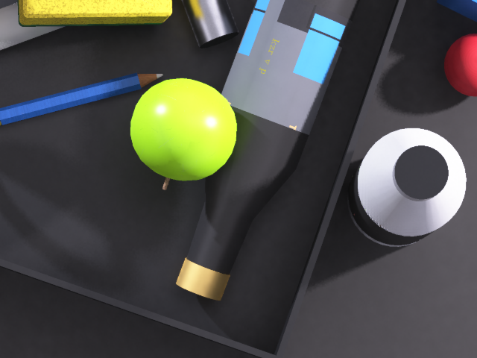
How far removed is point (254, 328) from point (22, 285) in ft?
0.491

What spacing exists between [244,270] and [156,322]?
0.065 meters

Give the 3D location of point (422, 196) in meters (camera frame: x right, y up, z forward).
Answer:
(0.101, -0.010, 1.044)

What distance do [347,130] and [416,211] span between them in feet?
0.493

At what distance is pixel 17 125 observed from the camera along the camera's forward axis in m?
1.210

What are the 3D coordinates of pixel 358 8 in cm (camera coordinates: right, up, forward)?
(7.7, 11.0, 121.8)

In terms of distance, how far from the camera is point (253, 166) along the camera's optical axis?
1.152 metres

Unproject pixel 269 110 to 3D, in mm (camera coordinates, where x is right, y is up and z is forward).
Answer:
(19, 41, 1148)

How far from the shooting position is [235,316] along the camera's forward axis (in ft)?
3.933

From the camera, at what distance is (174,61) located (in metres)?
1.214

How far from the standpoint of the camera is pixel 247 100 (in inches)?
45.31

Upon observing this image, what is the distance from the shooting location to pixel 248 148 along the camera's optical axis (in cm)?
114.9

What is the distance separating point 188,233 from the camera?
1.204 metres

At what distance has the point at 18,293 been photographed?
47.34 inches

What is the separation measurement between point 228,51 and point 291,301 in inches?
6.49

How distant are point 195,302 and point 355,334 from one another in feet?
0.340

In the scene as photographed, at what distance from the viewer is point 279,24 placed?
1.148m

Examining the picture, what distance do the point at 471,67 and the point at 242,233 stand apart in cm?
17.6
